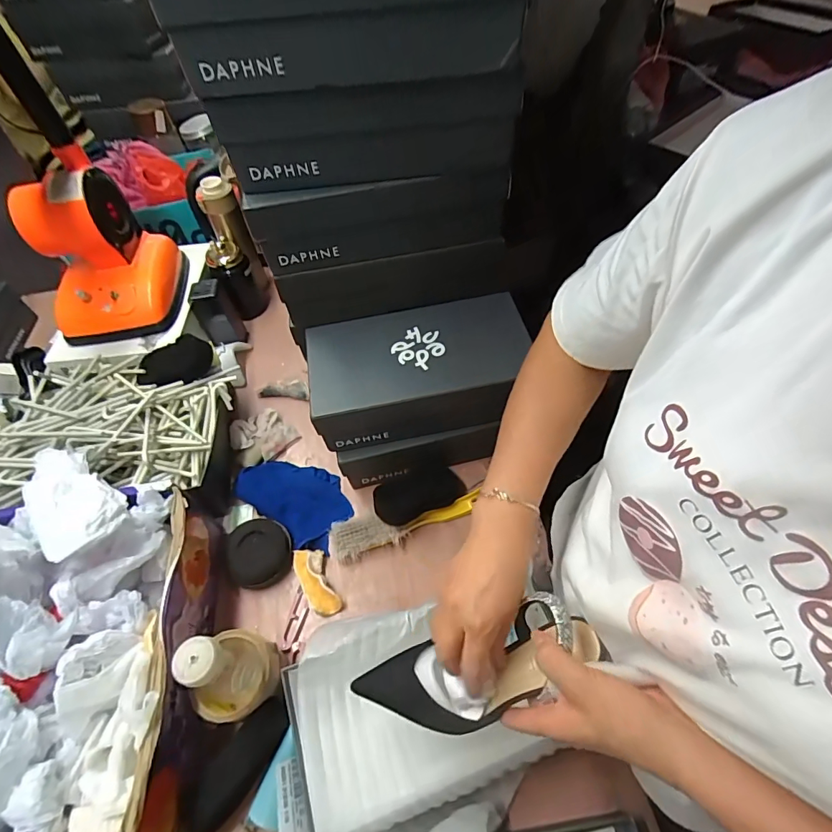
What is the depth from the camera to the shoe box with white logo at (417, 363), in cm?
62.8
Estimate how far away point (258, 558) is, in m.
0.618
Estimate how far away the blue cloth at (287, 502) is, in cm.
68.3
